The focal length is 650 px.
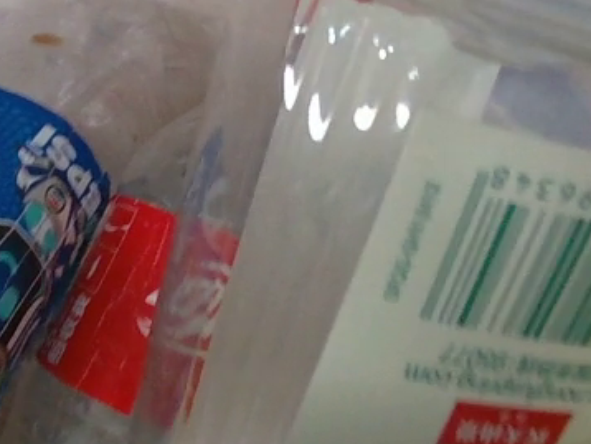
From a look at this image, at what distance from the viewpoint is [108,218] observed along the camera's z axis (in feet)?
0.499

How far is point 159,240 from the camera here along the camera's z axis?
0.494ft

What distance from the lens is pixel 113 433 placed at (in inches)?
5.67

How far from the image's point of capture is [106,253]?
150 mm
